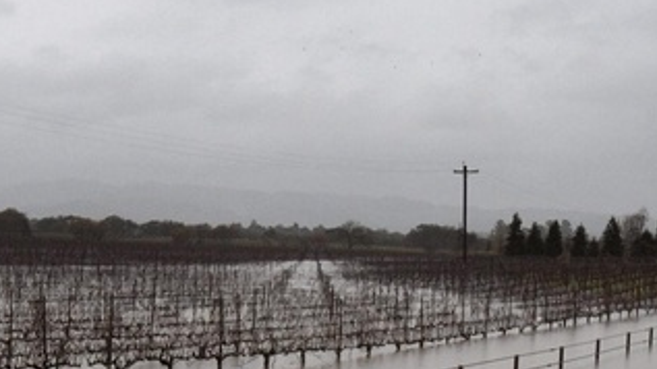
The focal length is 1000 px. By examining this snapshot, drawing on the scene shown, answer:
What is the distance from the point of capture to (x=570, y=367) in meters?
24.6

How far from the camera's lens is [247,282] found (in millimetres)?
47996

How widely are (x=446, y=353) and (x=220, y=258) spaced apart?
44.7 metres

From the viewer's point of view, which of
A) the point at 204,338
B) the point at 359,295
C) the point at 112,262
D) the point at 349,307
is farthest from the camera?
the point at 112,262

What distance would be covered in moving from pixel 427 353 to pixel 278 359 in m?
4.66

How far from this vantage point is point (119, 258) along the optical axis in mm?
67516

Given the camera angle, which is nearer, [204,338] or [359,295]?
[204,338]

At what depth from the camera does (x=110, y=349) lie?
66.7 feet

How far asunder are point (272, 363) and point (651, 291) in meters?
37.9

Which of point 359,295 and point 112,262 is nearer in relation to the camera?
point 359,295

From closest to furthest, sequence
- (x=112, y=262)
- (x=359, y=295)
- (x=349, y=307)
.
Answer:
(x=349, y=307)
(x=359, y=295)
(x=112, y=262)

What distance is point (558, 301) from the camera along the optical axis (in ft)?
155

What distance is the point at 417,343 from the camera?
3076cm

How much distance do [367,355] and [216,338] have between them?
429 centimetres

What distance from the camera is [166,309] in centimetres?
3307

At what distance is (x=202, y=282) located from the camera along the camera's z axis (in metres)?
47.9

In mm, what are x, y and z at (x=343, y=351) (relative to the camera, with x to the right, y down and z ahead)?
(408, 4717, 28222)

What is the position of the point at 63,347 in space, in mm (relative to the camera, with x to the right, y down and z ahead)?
(-5486, 3367, 20206)

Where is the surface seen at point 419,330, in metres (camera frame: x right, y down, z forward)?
(2.80, 4.52, 31.09)

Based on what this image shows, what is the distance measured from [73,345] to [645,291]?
43.1 meters

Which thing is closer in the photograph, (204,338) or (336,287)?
(204,338)

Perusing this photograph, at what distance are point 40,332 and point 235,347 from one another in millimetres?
4907

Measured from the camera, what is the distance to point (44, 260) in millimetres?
58825
